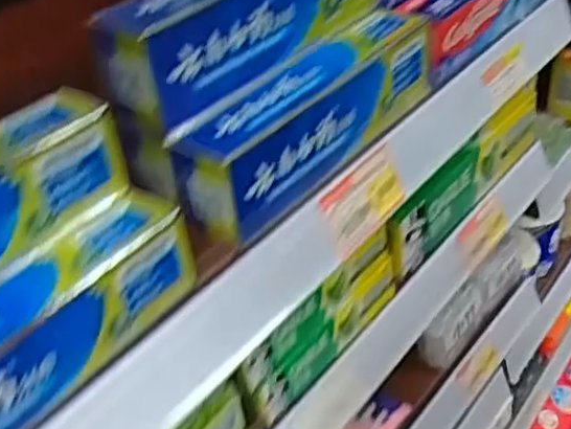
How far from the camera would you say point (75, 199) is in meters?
0.316

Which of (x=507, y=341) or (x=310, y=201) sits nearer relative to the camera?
(x=310, y=201)

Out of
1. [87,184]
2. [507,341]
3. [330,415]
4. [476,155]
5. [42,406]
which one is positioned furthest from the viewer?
[507,341]

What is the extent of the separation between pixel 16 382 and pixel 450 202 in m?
0.391

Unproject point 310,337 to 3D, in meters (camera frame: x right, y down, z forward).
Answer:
(0.016, 0.082, 0.471)

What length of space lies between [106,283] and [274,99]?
142 millimetres

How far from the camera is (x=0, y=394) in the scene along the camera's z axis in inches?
10.72

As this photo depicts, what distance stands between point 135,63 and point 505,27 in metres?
0.329

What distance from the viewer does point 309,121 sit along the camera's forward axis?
378 mm

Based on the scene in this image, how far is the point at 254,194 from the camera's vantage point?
36.2 centimetres

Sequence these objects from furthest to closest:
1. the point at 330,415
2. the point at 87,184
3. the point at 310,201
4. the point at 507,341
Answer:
the point at 507,341 > the point at 330,415 > the point at 310,201 > the point at 87,184

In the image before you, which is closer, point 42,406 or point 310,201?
point 42,406

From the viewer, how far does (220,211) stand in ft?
1.165

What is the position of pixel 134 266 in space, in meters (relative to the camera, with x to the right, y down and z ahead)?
(-0.066, 0.023, 0.309)

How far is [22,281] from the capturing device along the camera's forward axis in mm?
296

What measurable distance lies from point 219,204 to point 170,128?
0.045 meters

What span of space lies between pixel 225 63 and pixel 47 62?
27.4cm

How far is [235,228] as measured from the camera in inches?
14.09

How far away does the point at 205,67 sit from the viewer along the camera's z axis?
0.364m

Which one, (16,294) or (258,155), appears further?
(258,155)

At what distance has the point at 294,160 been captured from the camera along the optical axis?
378mm

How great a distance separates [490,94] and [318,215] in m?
0.203

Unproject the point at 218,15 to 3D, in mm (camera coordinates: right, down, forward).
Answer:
(-34, -99, 356)
